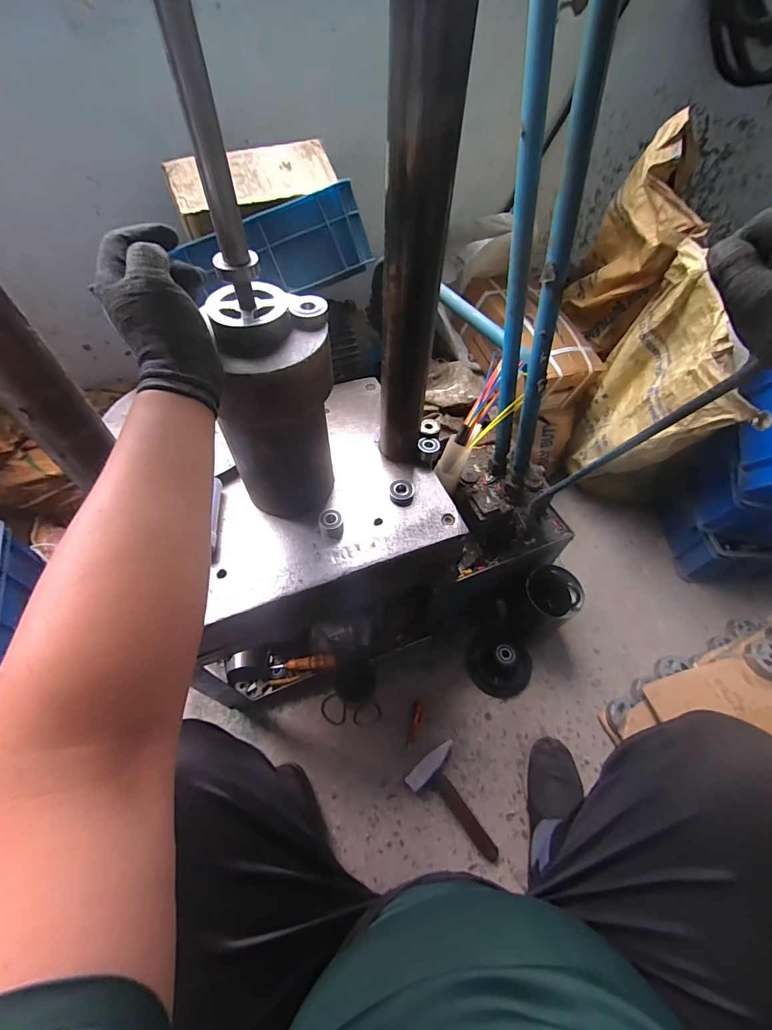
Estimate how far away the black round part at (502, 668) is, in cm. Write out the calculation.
Endpoints: (498, 629), (498, 699)
True span ≈ 15.5 cm
Apparent span = 699 − 629 = 70 px
Focal length ≈ 400 px
Distance = focal length × true span ÷ apparent span = 400 × 15.5 ÷ 70 = 88.6 cm
